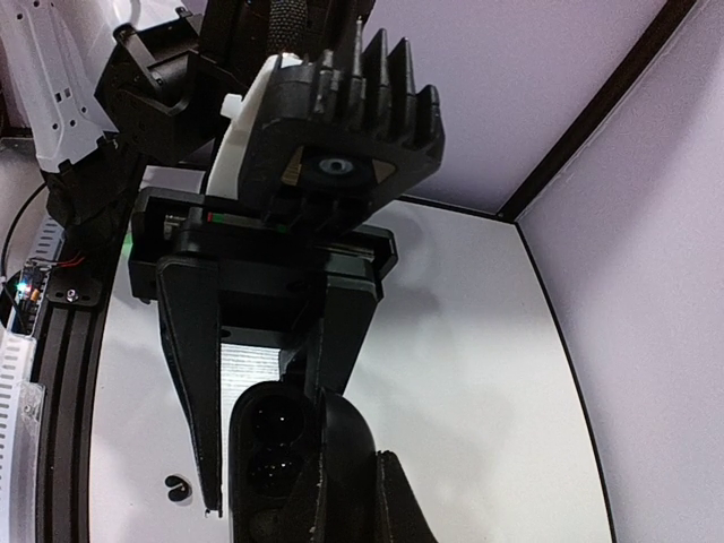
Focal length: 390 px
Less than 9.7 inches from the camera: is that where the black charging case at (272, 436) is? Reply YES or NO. YES.
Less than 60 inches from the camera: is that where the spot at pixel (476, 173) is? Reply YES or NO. YES.
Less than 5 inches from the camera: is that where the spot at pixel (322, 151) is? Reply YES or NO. YES.
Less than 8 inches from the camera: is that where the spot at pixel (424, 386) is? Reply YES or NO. NO.
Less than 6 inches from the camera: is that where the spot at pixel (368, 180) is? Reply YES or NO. YES.
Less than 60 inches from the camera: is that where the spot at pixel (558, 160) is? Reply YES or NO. YES.
